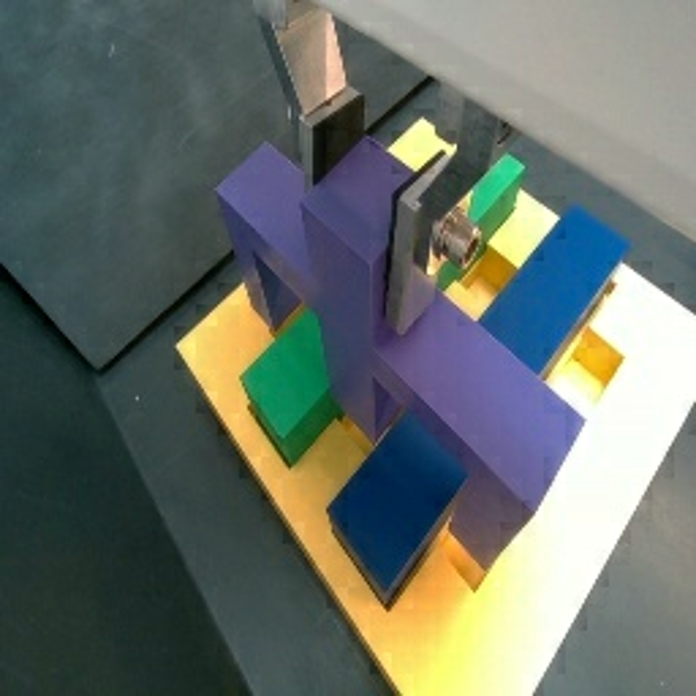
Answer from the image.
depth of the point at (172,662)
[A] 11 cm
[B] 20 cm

[B]

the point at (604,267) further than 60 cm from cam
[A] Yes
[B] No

[B]

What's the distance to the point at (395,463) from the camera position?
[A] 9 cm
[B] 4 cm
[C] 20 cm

[C]

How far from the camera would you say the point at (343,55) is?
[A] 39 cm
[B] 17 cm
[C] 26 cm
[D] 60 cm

[A]

